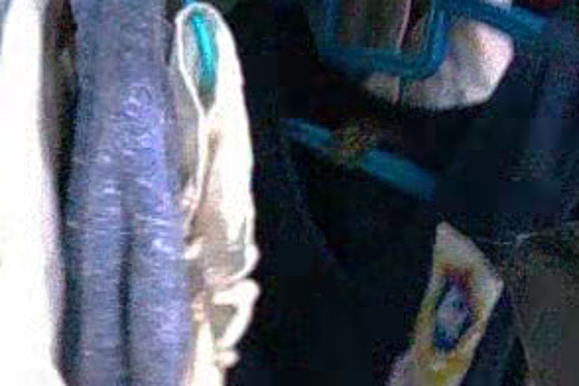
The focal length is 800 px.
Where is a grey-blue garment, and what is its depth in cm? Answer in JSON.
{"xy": [125, 270], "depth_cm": 18.9}
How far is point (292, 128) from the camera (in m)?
0.350
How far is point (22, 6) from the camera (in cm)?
23.2
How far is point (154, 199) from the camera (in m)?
0.189
